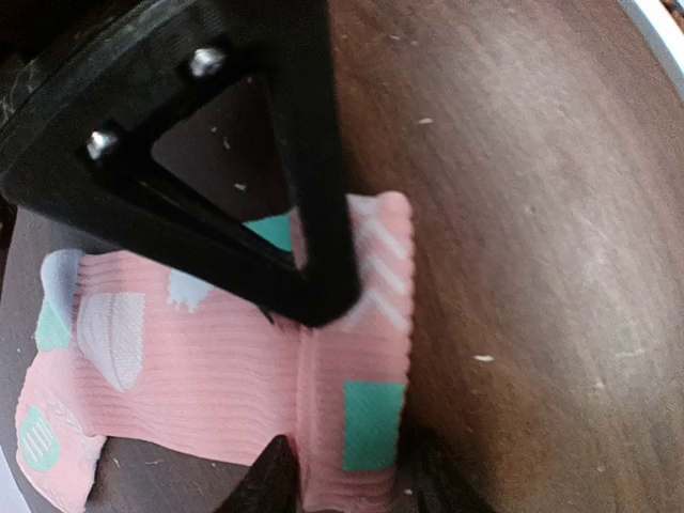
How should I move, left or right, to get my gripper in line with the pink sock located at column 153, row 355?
Left.
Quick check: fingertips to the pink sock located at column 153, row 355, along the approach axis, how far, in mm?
It's 28 mm.
